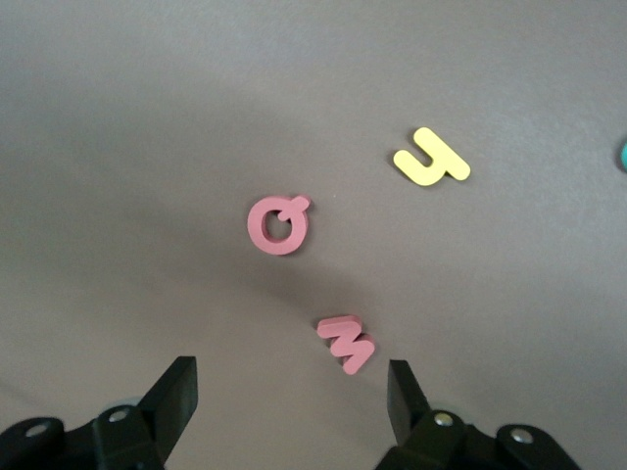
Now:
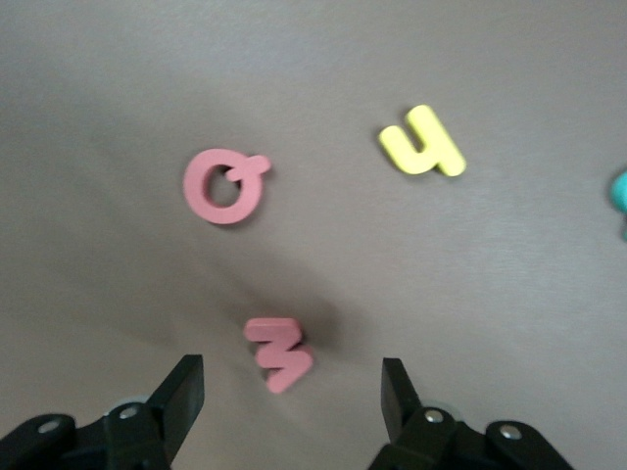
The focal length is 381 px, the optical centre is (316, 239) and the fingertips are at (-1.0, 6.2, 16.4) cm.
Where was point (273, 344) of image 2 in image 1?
[341, 338]
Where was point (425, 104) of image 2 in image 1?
[426, 125]
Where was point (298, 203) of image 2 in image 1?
[338, 225]
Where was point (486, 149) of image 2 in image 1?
[490, 147]
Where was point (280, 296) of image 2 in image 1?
[339, 299]
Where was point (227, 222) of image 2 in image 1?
[286, 252]
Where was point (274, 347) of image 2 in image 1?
[343, 340]
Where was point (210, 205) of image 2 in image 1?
[271, 242]
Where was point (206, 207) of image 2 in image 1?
[268, 244]
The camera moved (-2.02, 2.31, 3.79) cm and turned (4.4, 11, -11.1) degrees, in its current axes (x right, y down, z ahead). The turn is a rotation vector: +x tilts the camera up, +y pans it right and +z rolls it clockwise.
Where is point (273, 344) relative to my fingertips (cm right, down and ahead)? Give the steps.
Same point in image 1: (341, 338)
Lens distortion: small
With the camera's turn undone = (341, 338) rotated by (-4.4, -11, 11.1) degrees = (244, 367)
Shift in x = 244 - 273 = -29 px
Pixels from centre = 244 - 316 = -72 px
Depth = (focal length * move right - pixels from centre * move ahead) / shift = (381 * (-2.02) - (-72) * 3.79) / (-29) = (-769.62 - (-272.88)) / (-29) = -496.74 / (-29) = 17.1 cm
Right of the camera = (x - centre x) * depth / focal length = (273 - 316) * 17.1 / 381 = -1.9 cm
Down from the camera = (y - centre y) * depth / focal length = (344 - 239) * 17.1 / 381 = 4.7 cm
Offset = (right, down, depth) - fingertips = (-1.9, 4.7, 17.1) - (-1.0, 6.2, 16.4) = (-0.9, -1.5, 0.7) cm
Would closing now pinch that exact spot? maybe
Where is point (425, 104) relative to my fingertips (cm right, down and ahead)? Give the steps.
Same point in image 1: (426, 125)
Lens distortion: small
With the camera's turn undone = (426, 125) rotated by (-4.4, -11, 11.1) degrees = (365, 175)
Shift in y = 175 - 104 = 71 px
Pixels from centre = 175 - 239 = -64 px
Depth = (focal length * move down - pixels from centre * move ahead) / shift = (381 * 2.31 - (-64) * 3.79) / 71 = (880.11 - (-242.56)) / 71 = 1122.67 / 71 = 15.8 cm
Right of the camera = (x - centre x) * depth / focal length = (425 - 316) * 15.8 / 381 = 4.5 cm
Down from the camera = (y - centre y) * depth / focal length = (104 - 239) * 15.8 / 381 = -5.6 cm
Offset = (right, down, depth) - fingertips = (4.5, -5.6, 15.8) - (-1.0, 6.2, 16.4) = (5.5, -11.8, -0.6) cm
Would closing now pinch that exact spot? no
